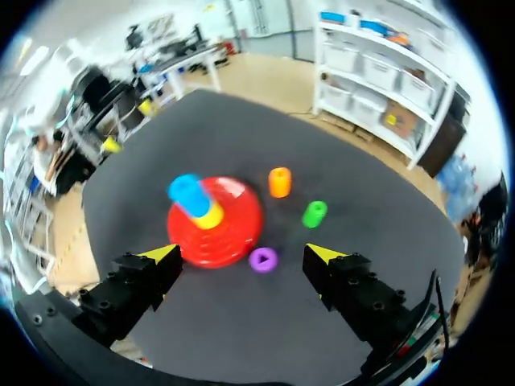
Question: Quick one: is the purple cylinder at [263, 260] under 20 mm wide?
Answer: No.

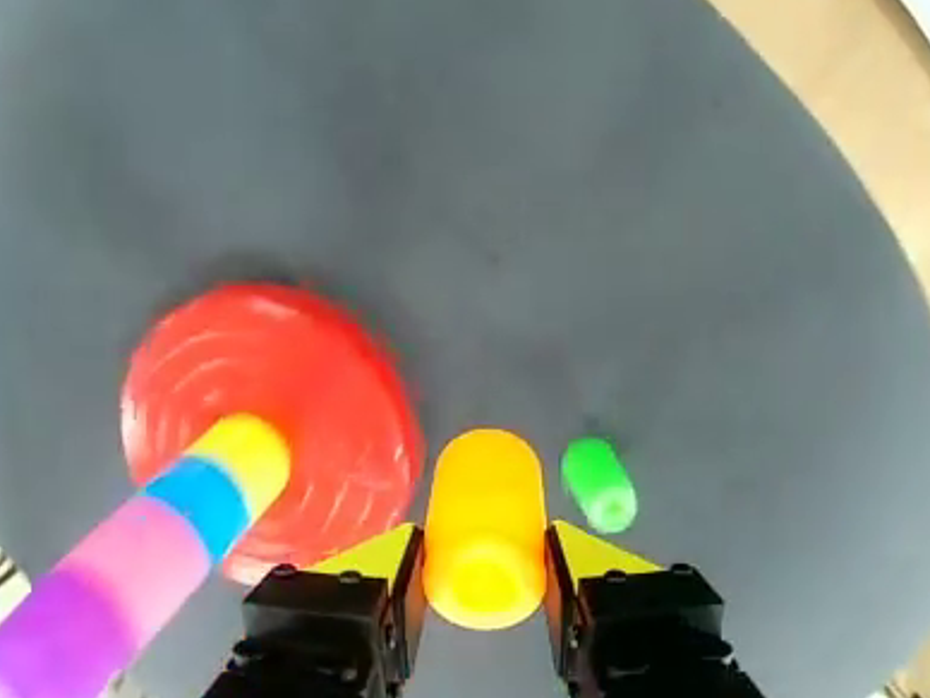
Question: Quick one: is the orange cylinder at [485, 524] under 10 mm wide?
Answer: No.

